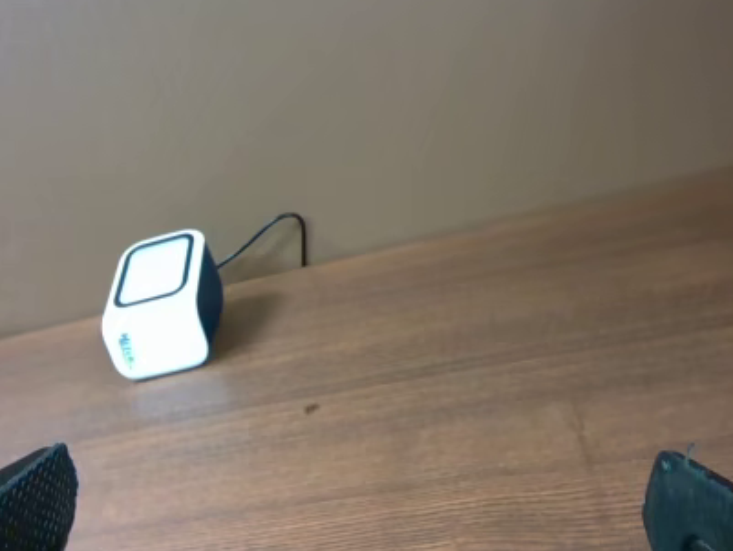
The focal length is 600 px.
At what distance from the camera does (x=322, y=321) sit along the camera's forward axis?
1.758 feet

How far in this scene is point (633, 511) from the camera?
0.29 m

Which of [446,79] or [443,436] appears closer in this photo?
[443,436]

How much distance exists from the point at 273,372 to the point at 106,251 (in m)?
0.30

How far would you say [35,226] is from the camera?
0.65m

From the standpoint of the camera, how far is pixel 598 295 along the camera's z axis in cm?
45.6

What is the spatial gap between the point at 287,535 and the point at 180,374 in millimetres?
227

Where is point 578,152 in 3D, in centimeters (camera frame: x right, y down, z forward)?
(21.2, -12.3, 59.2)

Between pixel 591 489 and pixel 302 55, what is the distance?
0.44 m

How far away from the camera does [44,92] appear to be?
58.0 centimetres

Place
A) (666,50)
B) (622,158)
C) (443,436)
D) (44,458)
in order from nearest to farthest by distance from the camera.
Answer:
(44,458)
(443,436)
(666,50)
(622,158)

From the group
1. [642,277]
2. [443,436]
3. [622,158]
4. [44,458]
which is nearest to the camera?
[44,458]

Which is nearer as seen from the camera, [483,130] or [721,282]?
[721,282]

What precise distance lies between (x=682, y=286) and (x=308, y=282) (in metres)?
0.34

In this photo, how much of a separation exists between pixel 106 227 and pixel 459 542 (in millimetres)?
514

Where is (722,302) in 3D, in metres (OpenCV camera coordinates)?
(0.246, 0.019, 0.410)

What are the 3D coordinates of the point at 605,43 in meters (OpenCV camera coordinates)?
(0.222, -0.216, 0.545)

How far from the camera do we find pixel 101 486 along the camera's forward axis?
41.1 centimetres

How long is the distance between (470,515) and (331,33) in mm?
431

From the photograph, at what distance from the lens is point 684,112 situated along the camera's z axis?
22.51 inches

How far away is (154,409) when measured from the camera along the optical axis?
481 millimetres

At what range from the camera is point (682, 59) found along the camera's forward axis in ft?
1.80

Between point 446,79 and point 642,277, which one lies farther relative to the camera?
point 446,79
